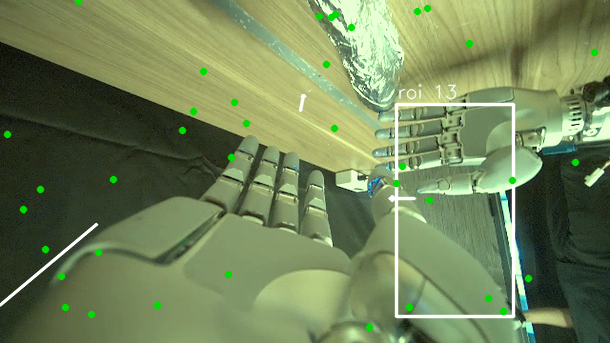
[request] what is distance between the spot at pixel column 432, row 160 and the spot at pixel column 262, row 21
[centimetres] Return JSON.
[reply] {"answer_cm": 27.2}
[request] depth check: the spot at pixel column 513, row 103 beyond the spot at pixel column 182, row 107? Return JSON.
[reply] {"answer": false}
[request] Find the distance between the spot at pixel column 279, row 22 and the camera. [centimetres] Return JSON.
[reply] {"answer_cm": 24.1}
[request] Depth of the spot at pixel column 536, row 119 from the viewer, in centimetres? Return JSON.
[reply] {"answer_cm": 24.4}
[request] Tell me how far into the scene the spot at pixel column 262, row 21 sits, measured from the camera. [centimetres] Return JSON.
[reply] {"answer_cm": 24.1}
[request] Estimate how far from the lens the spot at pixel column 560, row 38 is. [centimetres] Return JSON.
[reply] {"answer_cm": 25.2}
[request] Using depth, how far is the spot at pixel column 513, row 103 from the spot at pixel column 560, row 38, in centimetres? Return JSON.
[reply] {"answer_cm": 9.0}
